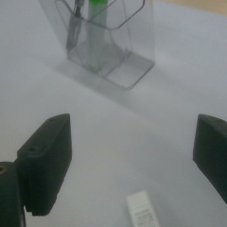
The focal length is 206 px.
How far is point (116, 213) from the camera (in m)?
0.18
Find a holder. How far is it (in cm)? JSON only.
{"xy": [122, 57], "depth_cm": 21.3}
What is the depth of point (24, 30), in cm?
38.3
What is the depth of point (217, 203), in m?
0.17
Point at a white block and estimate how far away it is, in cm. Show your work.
Pixel: (141, 211)
Endpoints: (130, 215), (153, 207)
Size in pixels = √((153 - 130)² + (215 - 207)²) = 24 px
True size ≈ 1.9 cm
Depth = focal length × true size / size in pixels = 206 × 1.9 / 24 = 16.3 cm
